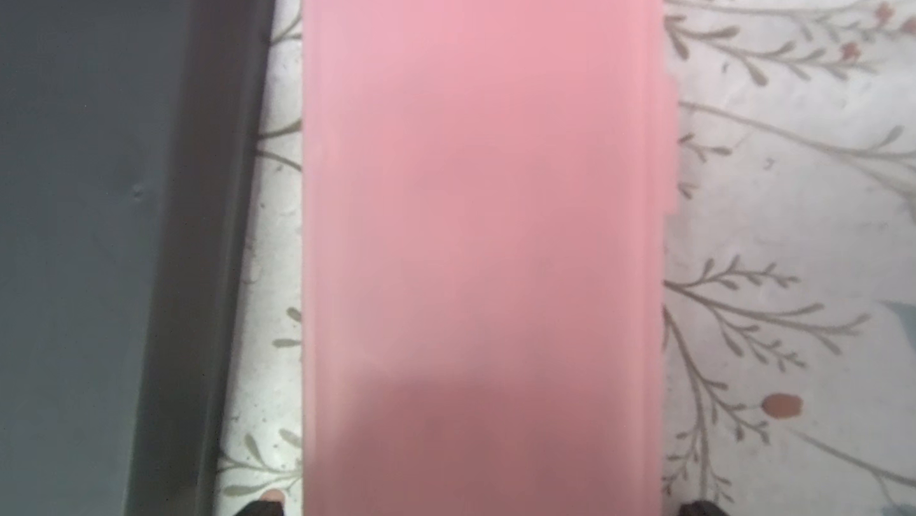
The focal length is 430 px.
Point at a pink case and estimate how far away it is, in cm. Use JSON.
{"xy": [491, 121], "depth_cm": 10.3}
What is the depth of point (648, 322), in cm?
10.0
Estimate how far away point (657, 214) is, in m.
0.099
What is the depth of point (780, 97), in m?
0.097
